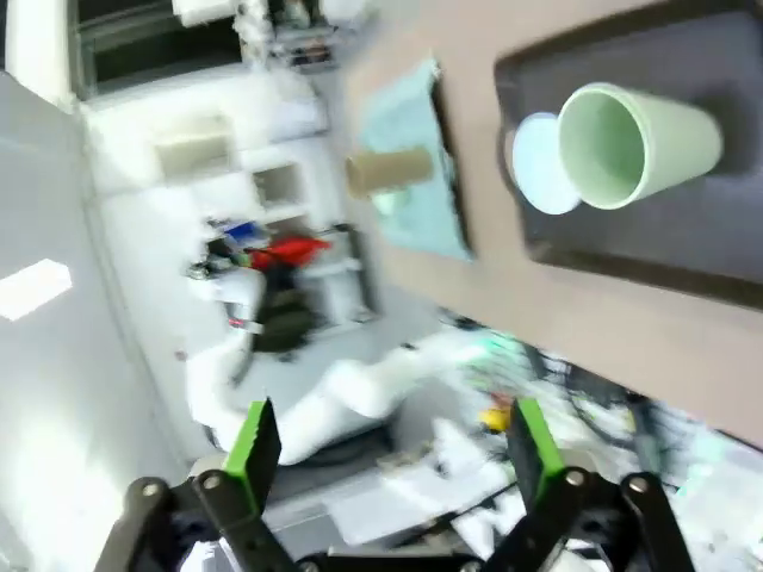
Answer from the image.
> If the tan cup at pixel (372,172) and the pale green cup at pixel (632,143) were packed in a box in reverse order from how the photo shows them, which side would the tan cup at pixel (372,172) be on, left or right?
Options: left | right
right
> To put a marker next to the pale green cup at pixel (632,143) on the side nearest the tan cup at pixel (372,172), should it go on the left or right of the pale green cup at pixel (632,143) in the photo?
Options: left | right
left
> Compared with the tan cup at pixel (372,172), does the pale green cup at pixel (632,143) need the focus ring turned more toward minimum focus?
Options: no | yes
yes
